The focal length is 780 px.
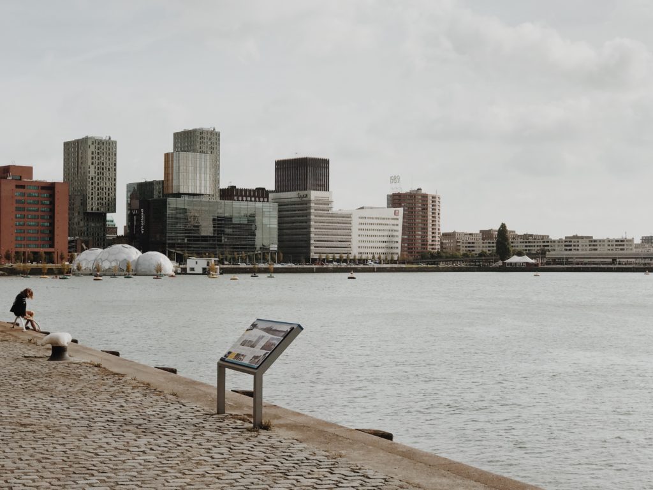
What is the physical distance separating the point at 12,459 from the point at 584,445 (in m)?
15.7

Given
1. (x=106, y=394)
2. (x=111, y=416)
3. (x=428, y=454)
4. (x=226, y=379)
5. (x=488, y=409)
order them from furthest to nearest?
(x=226, y=379), (x=488, y=409), (x=106, y=394), (x=111, y=416), (x=428, y=454)

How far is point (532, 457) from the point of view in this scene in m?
20.2

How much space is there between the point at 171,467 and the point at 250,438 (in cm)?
264

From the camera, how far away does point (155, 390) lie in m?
20.2

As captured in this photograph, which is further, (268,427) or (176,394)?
(176,394)

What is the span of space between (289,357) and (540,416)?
18.7 m

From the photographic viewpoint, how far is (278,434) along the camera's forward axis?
1484 cm

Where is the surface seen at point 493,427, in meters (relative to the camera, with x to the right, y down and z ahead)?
(5.12, 5.59, 23.98)

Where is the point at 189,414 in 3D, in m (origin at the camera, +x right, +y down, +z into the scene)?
(-2.93, 3.62, 16.72)

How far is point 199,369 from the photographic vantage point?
36.9 m

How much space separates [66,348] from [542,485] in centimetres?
1670

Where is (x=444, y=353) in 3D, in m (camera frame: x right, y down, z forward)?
(6.92, 6.36, 45.75)

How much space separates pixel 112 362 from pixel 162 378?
4.69m

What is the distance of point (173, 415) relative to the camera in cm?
1655

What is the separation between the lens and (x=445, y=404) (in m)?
28.0

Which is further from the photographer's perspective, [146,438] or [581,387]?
[581,387]

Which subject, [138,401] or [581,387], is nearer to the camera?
[138,401]

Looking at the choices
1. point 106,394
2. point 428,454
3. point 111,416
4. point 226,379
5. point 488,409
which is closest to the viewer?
point 428,454

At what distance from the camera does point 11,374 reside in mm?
22656

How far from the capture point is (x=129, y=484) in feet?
35.6

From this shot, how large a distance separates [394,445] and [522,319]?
65945mm

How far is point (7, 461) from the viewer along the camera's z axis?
1195 cm
